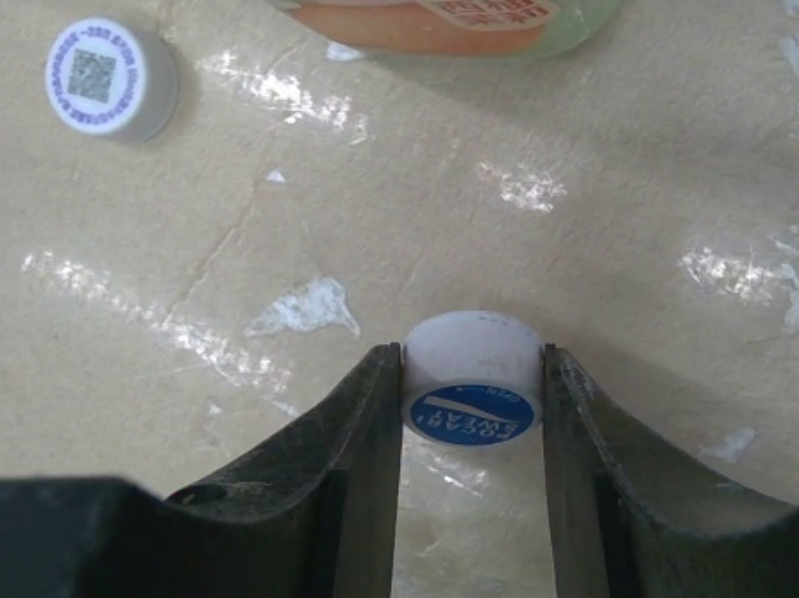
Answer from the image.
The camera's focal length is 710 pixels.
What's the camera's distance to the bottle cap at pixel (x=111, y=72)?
6.7 in
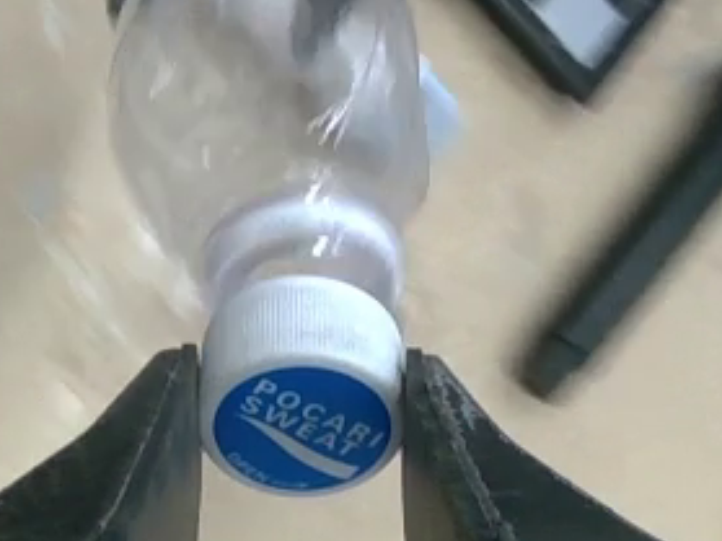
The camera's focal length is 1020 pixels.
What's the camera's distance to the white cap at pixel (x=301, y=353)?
5.3 in
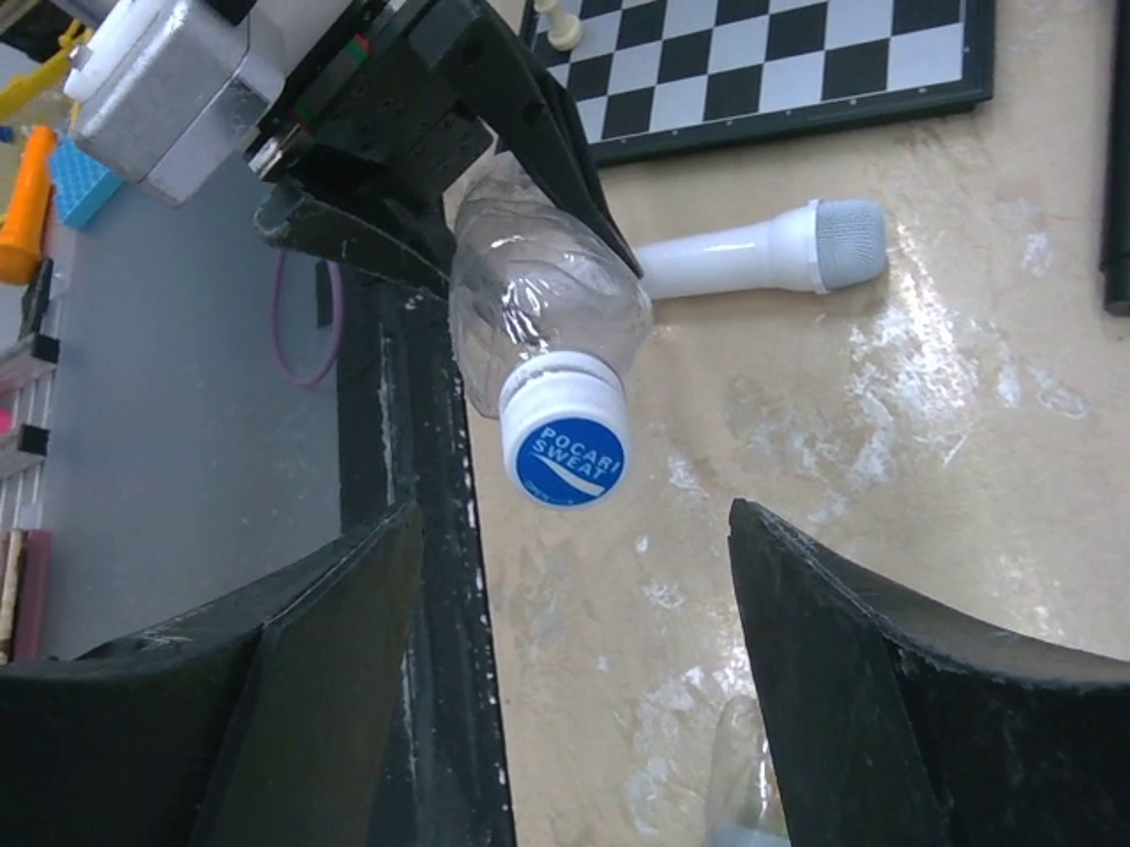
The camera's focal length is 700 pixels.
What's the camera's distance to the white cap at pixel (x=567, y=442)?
6.1 in
